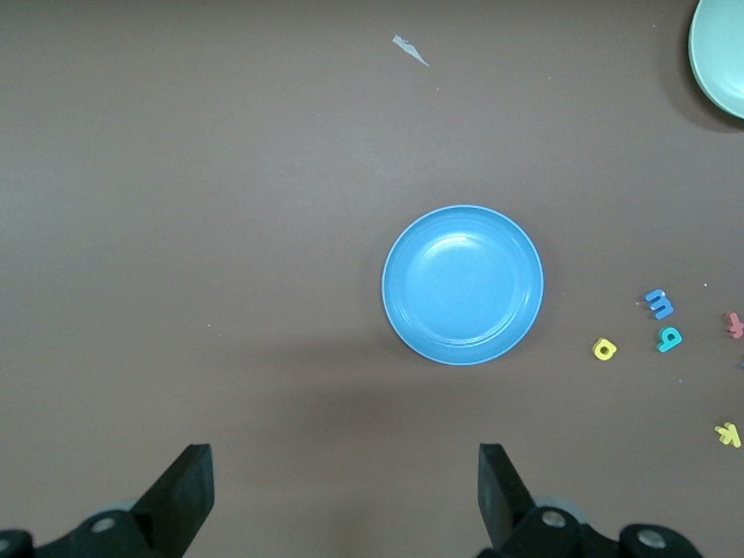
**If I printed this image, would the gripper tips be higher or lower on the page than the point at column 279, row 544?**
Higher.

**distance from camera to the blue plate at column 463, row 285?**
56.7 cm.

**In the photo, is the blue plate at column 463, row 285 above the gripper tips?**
Yes.

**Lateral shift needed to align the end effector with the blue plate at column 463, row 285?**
Right by 12.0 cm.

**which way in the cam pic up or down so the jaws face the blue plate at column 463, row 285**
Up.

